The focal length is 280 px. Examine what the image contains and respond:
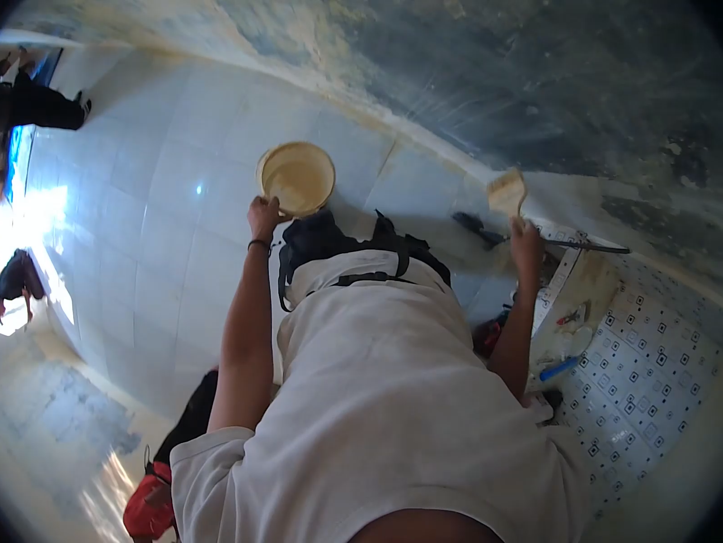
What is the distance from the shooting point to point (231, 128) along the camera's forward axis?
1.152 metres

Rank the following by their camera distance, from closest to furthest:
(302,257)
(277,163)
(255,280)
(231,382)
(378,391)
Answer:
(378,391) < (231,382) < (255,280) < (302,257) < (277,163)

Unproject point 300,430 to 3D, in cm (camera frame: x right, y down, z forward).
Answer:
(-4.7, 12.5, 19.0)

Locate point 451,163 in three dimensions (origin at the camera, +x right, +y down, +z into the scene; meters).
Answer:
(0.447, -0.529, 1.252)

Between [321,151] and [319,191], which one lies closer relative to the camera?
[321,151]

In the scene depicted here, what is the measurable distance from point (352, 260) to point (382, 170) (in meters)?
0.909

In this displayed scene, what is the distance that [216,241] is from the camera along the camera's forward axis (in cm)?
136.0

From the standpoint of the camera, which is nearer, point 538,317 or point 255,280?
point 255,280

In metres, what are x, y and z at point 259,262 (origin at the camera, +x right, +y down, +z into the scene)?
(-0.187, -0.017, 0.486)

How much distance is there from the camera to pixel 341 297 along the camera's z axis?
1.288ft

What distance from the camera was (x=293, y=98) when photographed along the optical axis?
1.110 meters

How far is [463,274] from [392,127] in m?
0.864

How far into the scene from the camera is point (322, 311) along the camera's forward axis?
393 mm

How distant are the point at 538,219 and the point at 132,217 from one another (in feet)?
7.504

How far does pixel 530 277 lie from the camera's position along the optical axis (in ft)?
1.368

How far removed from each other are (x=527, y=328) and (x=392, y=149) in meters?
1.072

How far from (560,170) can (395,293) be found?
63.2cm

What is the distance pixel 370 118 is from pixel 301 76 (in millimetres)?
375

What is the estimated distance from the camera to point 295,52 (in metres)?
0.701

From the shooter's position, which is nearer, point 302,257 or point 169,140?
point 302,257

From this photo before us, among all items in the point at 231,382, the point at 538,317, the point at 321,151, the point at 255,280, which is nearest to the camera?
the point at 231,382

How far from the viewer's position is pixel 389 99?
32.82 inches

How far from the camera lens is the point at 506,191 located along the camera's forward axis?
0.537m
